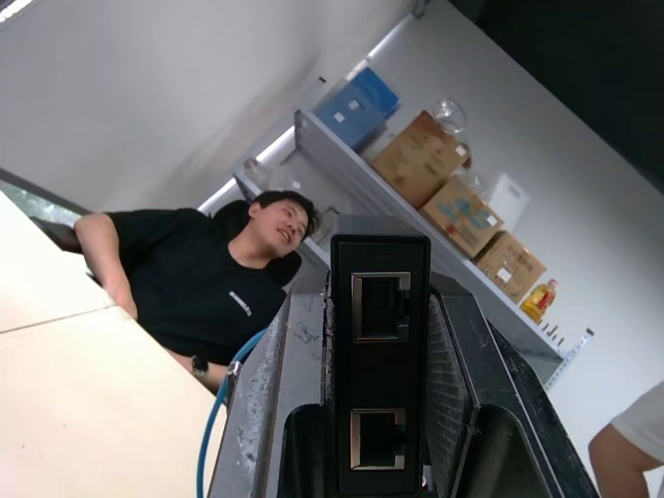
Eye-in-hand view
I need to know which is nearer the camera, point (x=186, y=298) or point (x=499, y=423).
point (x=499, y=423)
How far is point (x=448, y=420) from where the picture was taken in cm? Digits only.
6.8
Checking: how far is point (x=499, y=423) from point (x=429, y=416) in cm? Digits only.
2.3
Report the depth value at point (x=258, y=286). Report lengths in cm. Digits only.
112.6
What's the as-the-crow-flies distance from point (x=364, y=388) to point (x=448, y=420) in cm? Digits only.
1.9
Which is the more faraway one, point (x=631, y=470) or point (x=429, y=416)?
point (x=631, y=470)
